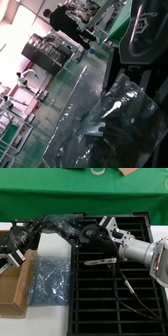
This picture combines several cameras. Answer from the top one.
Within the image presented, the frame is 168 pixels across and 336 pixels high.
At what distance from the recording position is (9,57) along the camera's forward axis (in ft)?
30.725

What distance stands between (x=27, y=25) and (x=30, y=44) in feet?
4.508

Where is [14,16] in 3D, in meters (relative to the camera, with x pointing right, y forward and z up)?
(-3.042, 9.853, 3.015)

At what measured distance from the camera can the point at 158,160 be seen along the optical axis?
395 mm

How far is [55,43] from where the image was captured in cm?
827.0

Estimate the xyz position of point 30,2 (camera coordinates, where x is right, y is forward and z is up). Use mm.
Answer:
(-2212, 9468, 3431)

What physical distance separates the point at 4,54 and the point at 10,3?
94.19 inches

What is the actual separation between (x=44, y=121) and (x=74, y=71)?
1786 millimetres

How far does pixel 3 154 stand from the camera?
21.776ft

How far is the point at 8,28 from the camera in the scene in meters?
9.979

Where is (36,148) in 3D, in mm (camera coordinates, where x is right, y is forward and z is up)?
(-1156, 5443, -1596)

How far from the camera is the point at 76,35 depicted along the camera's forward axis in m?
6.192

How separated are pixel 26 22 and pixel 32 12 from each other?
48.7 cm

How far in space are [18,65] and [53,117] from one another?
430.4 centimetres

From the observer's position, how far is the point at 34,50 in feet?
29.420

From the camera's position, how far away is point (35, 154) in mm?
5161

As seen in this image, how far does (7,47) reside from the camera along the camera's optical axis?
948.5cm
